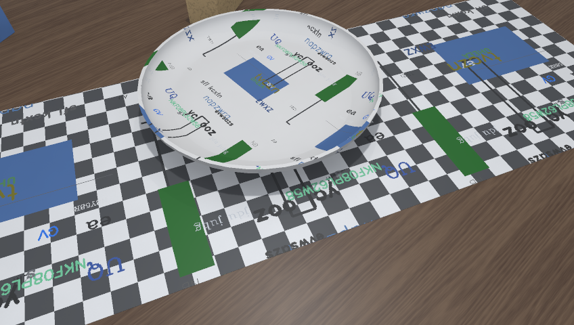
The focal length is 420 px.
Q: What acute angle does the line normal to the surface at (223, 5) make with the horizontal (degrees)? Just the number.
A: 0
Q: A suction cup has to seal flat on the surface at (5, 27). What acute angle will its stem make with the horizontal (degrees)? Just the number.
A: 0
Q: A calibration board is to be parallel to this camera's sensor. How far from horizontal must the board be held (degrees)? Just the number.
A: 39
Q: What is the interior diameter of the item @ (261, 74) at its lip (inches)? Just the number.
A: 8.1
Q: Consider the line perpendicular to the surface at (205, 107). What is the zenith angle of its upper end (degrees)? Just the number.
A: 0
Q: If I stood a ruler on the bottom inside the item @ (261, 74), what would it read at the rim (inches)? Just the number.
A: 0.8
